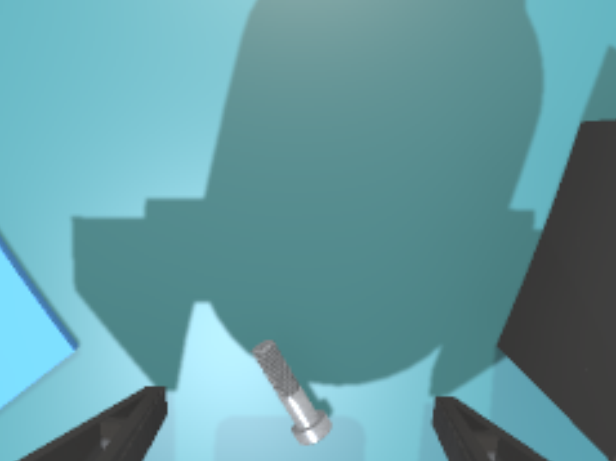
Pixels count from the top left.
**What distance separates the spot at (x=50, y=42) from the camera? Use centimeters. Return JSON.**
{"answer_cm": 12}

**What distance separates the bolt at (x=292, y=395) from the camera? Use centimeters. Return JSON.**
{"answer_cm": 13}

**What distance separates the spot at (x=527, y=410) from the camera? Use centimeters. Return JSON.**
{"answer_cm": 14}

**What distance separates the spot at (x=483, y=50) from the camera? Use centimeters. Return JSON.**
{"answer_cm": 12}

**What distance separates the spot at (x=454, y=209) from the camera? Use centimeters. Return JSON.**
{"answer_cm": 13}

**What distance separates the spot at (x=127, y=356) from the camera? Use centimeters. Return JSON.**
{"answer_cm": 13}

